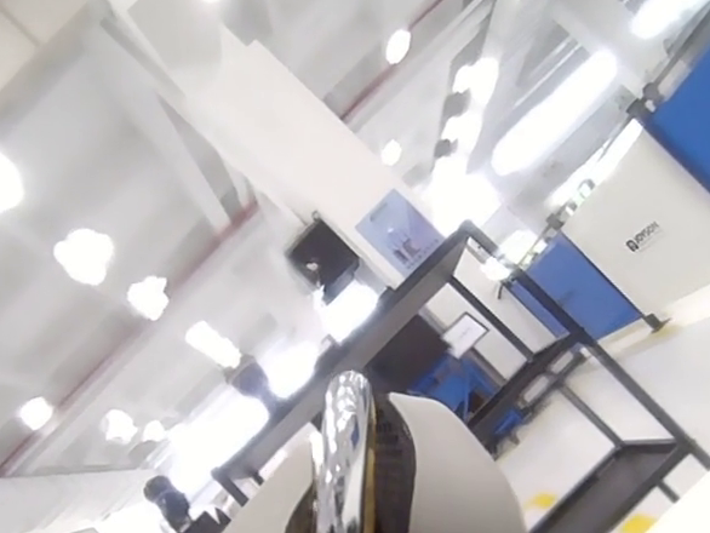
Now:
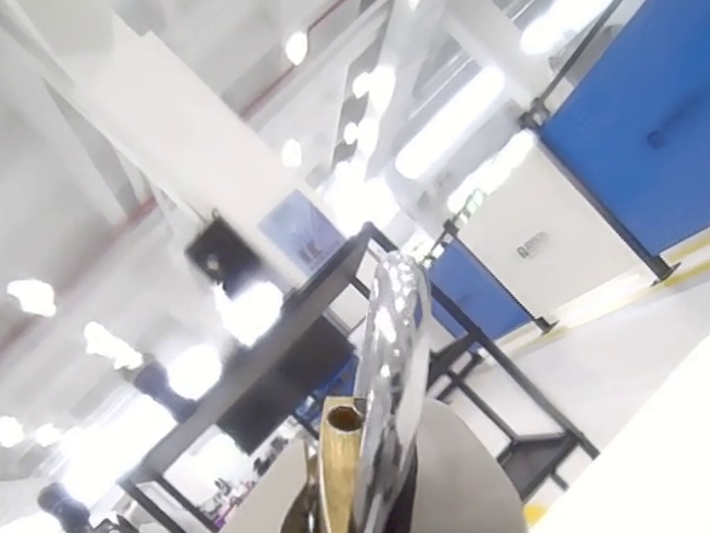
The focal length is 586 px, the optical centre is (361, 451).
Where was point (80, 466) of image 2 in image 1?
[183, 460]
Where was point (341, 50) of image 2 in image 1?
[443, 45]
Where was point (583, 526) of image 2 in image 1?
out of view
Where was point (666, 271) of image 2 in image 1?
out of view
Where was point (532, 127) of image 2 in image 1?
[643, 115]
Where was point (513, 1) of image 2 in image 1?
out of view
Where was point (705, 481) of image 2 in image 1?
out of view
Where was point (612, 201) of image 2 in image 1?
out of view
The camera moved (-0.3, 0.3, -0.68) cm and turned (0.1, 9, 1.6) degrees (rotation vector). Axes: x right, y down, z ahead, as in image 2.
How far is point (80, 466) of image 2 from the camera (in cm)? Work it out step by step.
Match in image 1: (183, 460)
Lens distortion: small
Corrected for the turn = (183, 460) rotated by (-0.1, -9, -1.6) degrees = (77, 468)
Shift in x = 77 − 80 = -3 px, too small to triangulate
Estimated depth ≈ 558.2 cm
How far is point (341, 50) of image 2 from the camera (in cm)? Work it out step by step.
Match in image 1: (443, 45)
Lens distortion: too large to triangulate
Estimated depth ≈ 491.0 cm
